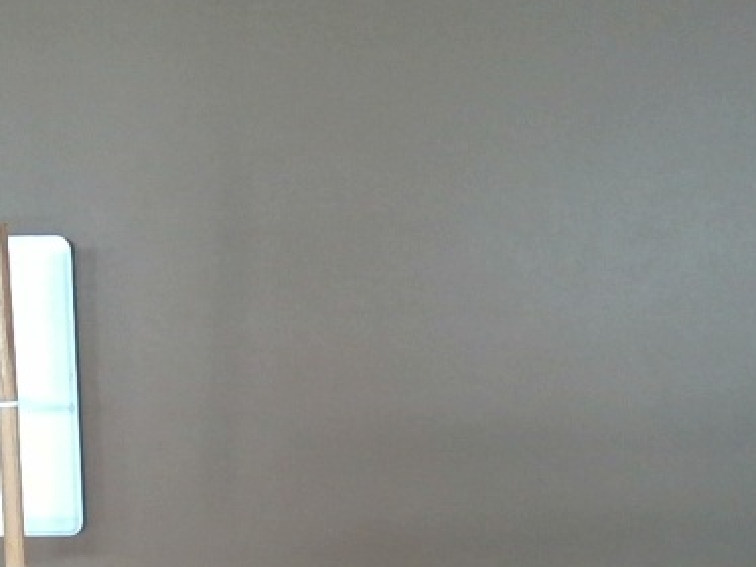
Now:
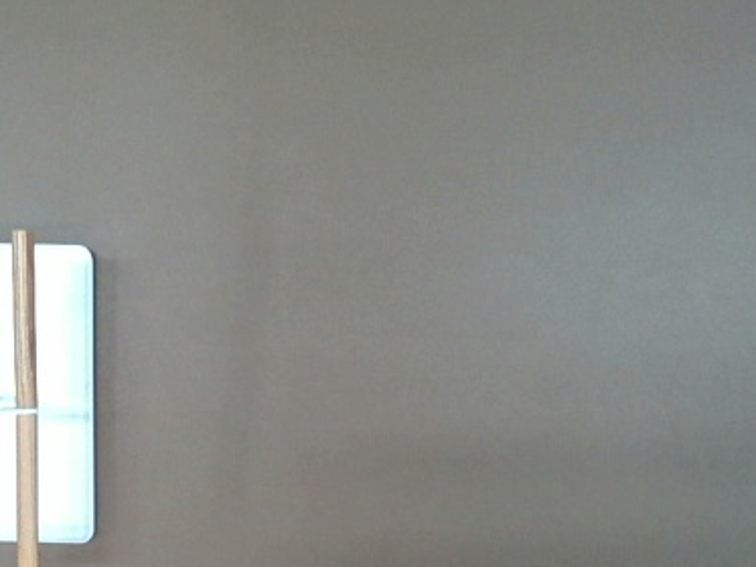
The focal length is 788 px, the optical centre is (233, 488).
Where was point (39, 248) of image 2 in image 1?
[15, 239]
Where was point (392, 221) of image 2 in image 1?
[371, 200]
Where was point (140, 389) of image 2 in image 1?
[124, 379]
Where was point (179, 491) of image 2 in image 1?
[167, 479]
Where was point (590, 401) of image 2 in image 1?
[578, 375]
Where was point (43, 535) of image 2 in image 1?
[30, 528]
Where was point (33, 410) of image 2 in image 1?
[13, 402]
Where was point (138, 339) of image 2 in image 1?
[120, 328]
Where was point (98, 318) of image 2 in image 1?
[78, 309]
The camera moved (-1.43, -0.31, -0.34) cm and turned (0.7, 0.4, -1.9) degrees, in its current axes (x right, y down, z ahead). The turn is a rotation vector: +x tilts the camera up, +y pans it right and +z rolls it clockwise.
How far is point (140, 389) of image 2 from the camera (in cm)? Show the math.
Match in image 1: (124, 379)
Lens distortion: small
Corrected for the turn = (124, 379) rotated by (-0.7, -0.4, 1.9) degrees = (122, 385)
Shift in x = 122 - 140 = -18 px
Pixels from centre = 122 - 233 = -111 px
Depth = (focal length * move right - pixels from centre * move ahead) / shift = (788 * (-1.43) - (-111) * (-0.34)) / (-18) = (-1126.84 - 37.74) / (-18) = -1164.58 / (-18) = 64.7 cm
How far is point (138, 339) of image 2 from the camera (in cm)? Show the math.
Match in image 1: (120, 328)
Lens distortion: small
Corrected for the turn = (120, 328) rotated by (-0.7, -0.4, 1.9) degrees = (120, 334)
Shift in x = 120 - 138 = -18 px
Pixels from centre = 120 - 233 = -113 px
Depth = (focal length * move right - pixels from centre * move ahead) / shift = (788 * (-1.43) - (-113) * (-0.34)) / (-18) = (-1126.84 - 38.42) / (-18) = -1165.26 / (-18) = 64.7 cm
